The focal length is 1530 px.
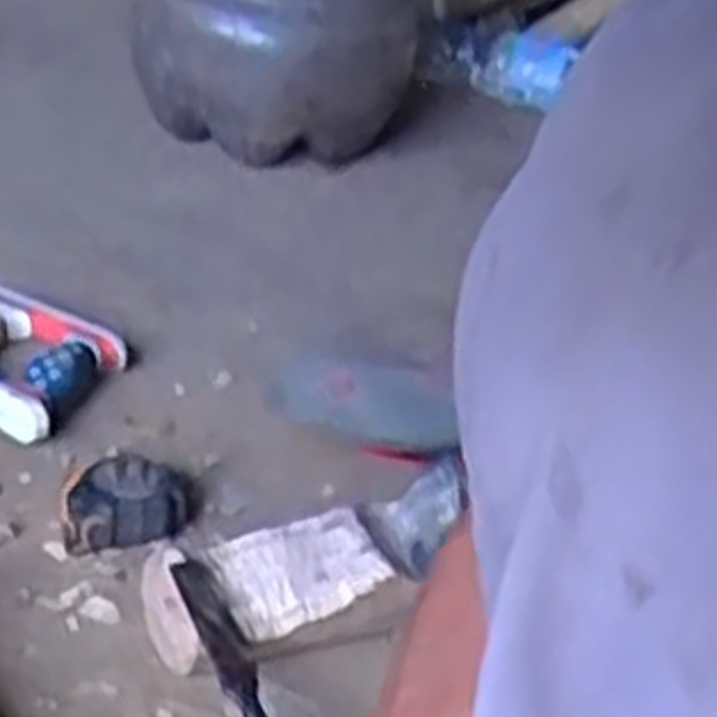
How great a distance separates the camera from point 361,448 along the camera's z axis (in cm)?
89.8

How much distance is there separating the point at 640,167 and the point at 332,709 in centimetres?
61.5

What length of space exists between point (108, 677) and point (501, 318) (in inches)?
23.10

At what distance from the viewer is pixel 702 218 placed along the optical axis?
0.603ft

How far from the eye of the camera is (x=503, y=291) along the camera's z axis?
0.684ft

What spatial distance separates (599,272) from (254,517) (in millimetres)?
690

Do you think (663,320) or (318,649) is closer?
(663,320)

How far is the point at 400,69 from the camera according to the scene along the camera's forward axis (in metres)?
1.207

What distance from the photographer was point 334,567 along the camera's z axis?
0.780 metres

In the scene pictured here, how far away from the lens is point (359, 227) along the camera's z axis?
115.9cm

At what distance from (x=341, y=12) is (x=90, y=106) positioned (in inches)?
10.21

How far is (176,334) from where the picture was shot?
1008 millimetres

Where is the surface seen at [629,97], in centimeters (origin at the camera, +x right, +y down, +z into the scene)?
(3.4, -3.3, 19.6)

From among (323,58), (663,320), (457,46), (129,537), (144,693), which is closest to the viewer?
(663,320)

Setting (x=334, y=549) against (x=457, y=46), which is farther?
(x=457, y=46)

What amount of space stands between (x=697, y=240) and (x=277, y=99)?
99.3 centimetres

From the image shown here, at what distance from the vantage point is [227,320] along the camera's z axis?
3.386 feet

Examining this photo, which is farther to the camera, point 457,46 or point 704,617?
point 457,46

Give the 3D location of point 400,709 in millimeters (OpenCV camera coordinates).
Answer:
(12, 97, 422)

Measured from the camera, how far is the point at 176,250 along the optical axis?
3.662ft

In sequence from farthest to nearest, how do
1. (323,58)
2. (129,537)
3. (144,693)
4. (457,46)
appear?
(457,46)
(323,58)
(129,537)
(144,693)

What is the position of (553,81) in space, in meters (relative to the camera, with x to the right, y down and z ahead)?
(0.167, -0.238, 1.344)

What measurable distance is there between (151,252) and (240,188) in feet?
0.403
